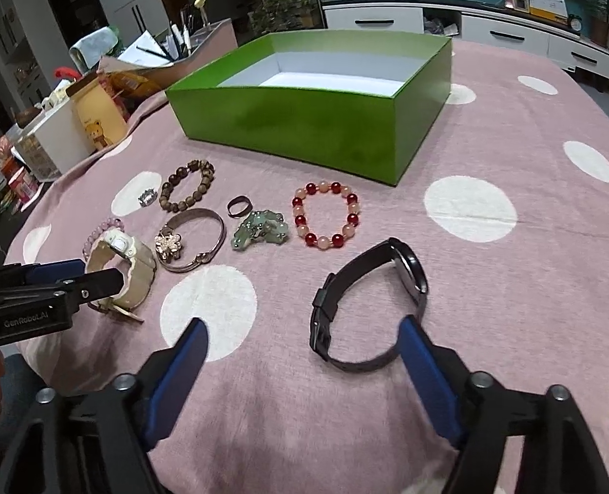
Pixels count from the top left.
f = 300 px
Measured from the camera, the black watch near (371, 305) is 16.5 cm away.
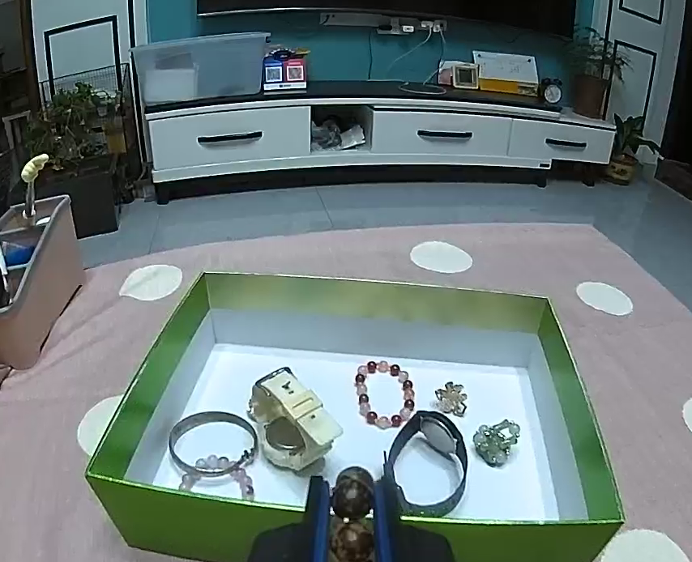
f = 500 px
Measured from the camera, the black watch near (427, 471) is 30.8 cm away.
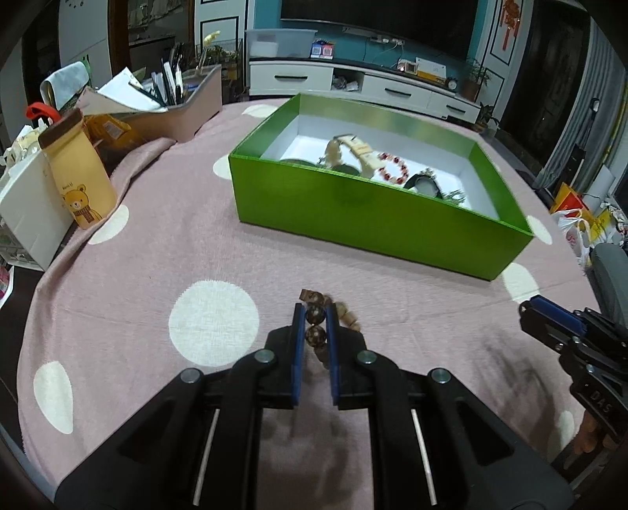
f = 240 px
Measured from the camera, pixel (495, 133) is 202.5 cm away.
